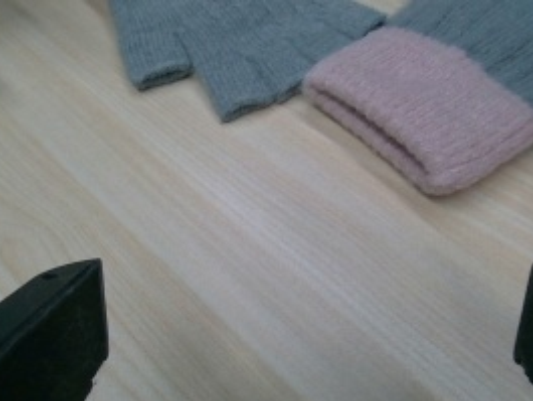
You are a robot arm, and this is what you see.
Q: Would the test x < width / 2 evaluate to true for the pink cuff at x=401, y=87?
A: no
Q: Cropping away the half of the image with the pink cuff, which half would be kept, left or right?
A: left
